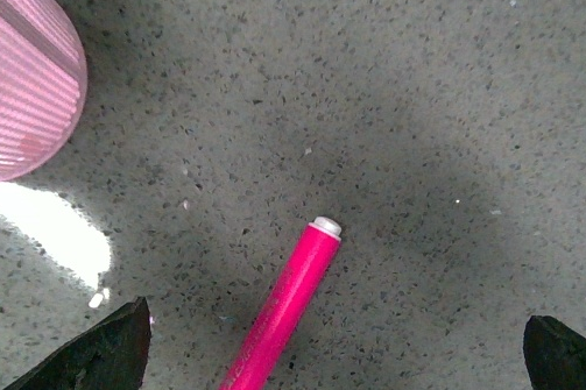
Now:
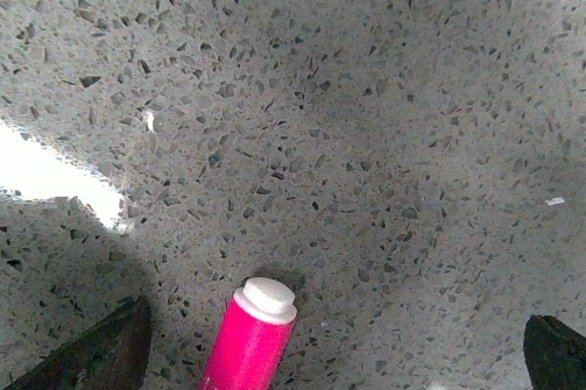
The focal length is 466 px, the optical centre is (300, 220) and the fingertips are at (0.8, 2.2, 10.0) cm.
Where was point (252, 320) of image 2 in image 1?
[319, 233]
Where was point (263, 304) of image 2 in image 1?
[326, 226]
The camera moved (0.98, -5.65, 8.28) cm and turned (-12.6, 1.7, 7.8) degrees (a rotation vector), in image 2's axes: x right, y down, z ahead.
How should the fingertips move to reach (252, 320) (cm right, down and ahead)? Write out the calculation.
In image 1: (319, 233)
Lens distortion: small
Corrected for the turn = (319, 233) rotated by (12.6, -1.7, -7.8) degrees = (300, 128)
Shift in y = 128 - 320 = -192 px
Pixels from centre = 128 - 220 = -92 px
Depth = (focal length × move down - pixels from centre × move ahead) / shift = (466 × (-5.65) - (-92) × 8.28) / (-192) = (-2632.9 - (-761.76)) / (-192) = -1871.14 / (-192) = 9.7 cm
Right of the camera = (x - centre x) × depth / focal length = (252 - 300) × 9.7 / 466 = -1.0 cm
Down from the camera = (y - centre y) × depth / focal length = (320 - 220) × 9.7 / 466 = 2.1 cm
From the fingertips = (right, down, depth) - fingertips = (-1.0, 2.1, 9.7) - (0.8, 2.2, 10.0) = (-1.8, -0.1, -0.3) cm
Between the fingers? yes
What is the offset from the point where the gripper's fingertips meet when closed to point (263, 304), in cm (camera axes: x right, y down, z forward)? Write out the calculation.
In image 1: (326, 226)
Lens distortion: small
Corrected for the turn = (326, 226) rotated by (12.6, -1.7, -7.8) degrees = (306, 120)
Shift in y = 120 - 304 = -184 px
Pixels from centre = 120 - 220 = -100 px
Depth = (focal length × move down - pixels from centre × move ahead) / shift = (466 × (-5.65) - (-100) × 8.28) / (-184) = (-2632.9 - (-828)) / (-184) = -1804.9 / (-184) = 9.8 cm
Right of the camera = (x - centre x) × depth / focal length = (263 - 300) × 9.8 / 466 = -0.8 cm
Down from the camera = (y - centre y) × depth / focal length = (304 - 220) × 9.8 / 466 = 1.8 cm
From the fingertips = (right, down, depth) - fingertips = (-0.8, 1.8, 9.8) - (0.8, 2.2, 10.0) = (-1.6, -0.4, -0.2) cm
Between the fingers? yes
